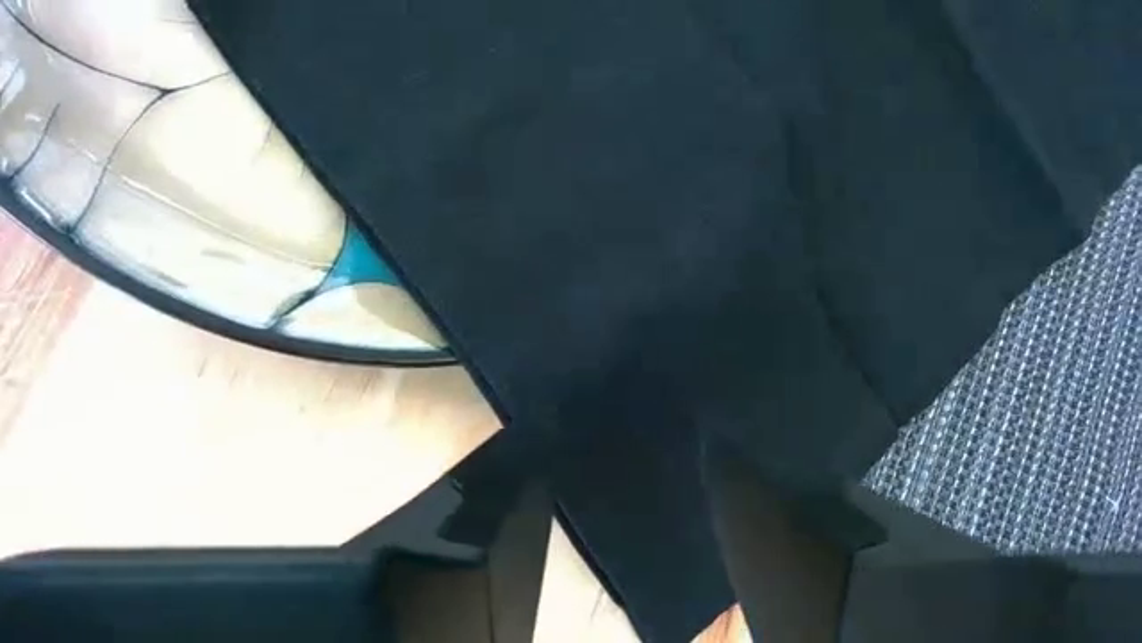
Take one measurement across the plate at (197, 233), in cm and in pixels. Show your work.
True size ~ 5.1 cm
Edge pixels: (102, 277), (283, 135)
Size in the image = sqrt((283 - 102)**2 + (277 - 135)**2) = 230 px
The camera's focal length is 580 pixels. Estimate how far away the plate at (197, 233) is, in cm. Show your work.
Depth = focal length * true size / size in the image = 580 * 5.1 / 230 = 12.9 cm
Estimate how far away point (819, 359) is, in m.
0.190
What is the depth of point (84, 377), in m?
0.135
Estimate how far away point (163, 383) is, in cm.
13.9
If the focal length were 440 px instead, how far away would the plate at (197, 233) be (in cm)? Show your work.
Depth = focal length * true size / size in the image = 440 * 5.1 / 230 = 9.8 cm
